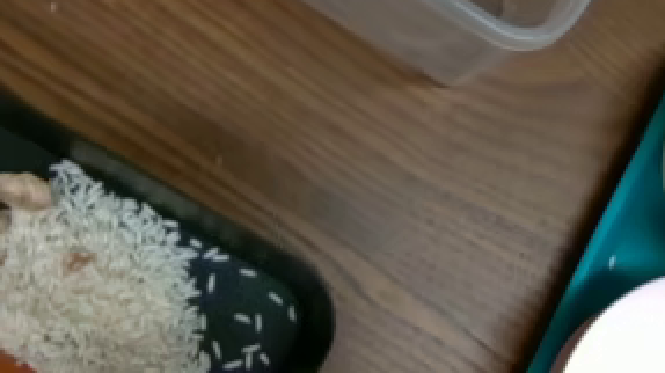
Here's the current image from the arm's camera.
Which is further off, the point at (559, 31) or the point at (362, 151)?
The point at (362, 151).

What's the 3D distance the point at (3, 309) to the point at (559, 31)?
22 centimetres.

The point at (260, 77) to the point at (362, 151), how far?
5 centimetres.

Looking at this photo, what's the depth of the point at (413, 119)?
32 centimetres.

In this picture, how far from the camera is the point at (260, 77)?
32 centimetres.

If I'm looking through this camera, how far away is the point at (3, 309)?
29 centimetres.

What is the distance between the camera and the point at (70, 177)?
30 centimetres.

